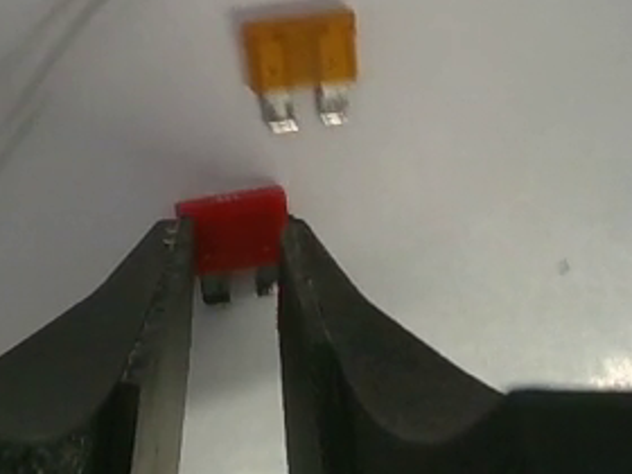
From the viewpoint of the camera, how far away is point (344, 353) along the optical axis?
92 mm

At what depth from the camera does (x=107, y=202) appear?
150mm

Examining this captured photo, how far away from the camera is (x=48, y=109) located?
0.475ft

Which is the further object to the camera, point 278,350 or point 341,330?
point 278,350

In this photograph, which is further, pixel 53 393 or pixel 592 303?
pixel 592 303

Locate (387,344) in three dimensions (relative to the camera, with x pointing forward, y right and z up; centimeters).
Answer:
(9.9, 0.7, -1.1)

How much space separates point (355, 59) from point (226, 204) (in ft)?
0.109

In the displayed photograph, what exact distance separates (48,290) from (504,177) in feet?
0.272

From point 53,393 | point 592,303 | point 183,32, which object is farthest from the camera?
point 592,303

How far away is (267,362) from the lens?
161mm

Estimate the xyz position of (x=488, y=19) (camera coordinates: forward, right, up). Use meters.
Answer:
(0.155, 0.030, 0.038)

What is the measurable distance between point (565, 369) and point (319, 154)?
0.202 ft

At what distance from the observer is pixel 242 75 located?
15.0 centimetres

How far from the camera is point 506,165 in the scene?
161mm

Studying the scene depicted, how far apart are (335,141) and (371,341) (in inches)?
2.48

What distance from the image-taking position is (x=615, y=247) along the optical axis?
0.552 feet

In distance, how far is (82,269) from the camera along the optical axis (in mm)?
152

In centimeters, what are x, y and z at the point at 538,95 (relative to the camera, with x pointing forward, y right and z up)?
(16.0, 3.9, 2.5)

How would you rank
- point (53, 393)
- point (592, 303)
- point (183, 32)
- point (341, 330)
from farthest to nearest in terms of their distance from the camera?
point (592, 303), point (183, 32), point (341, 330), point (53, 393)

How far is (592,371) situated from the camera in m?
0.173

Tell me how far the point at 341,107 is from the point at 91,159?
0.044m

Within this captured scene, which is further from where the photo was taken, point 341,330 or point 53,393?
point 341,330

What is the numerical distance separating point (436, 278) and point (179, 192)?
0.160 ft
